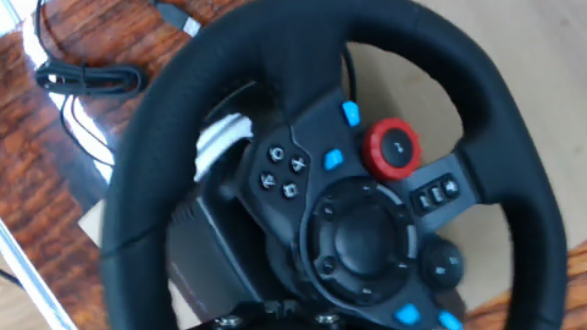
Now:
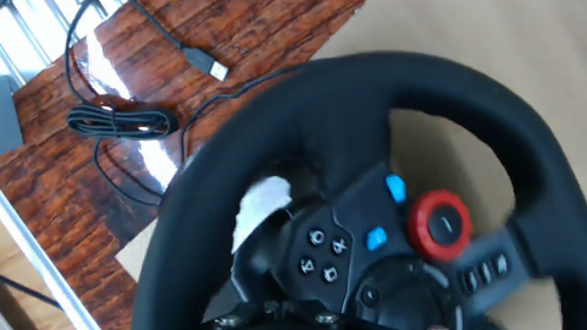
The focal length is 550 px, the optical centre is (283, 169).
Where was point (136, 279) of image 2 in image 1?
[99, 245]
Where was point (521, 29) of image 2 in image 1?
out of view
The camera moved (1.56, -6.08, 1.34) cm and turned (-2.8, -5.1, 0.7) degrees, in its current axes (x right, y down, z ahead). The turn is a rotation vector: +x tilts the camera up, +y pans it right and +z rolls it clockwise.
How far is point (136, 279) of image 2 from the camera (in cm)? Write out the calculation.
In image 1: (99, 245)
Lens distortion: small
Corrected for the turn = (99, 245) rotated by (2.8, 5.1, -0.7) degrees = (154, 218)
Disparity in y = 218 - 279 = -61 px
Pixels from centre = 218 - 169 = 49 px
Depth = (focal length * move down - pixels from centre * move ahead) / disparity = (550 * (-6.08) - 49 * 1.34) / (-61) = (-3344 - 65.66) / (-61) = -3409.66 / (-61) = 55.9 cm
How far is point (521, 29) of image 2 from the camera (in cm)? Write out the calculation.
In image 1: out of view, so can't triangulate
Depth by eye ≈ 36.3 cm
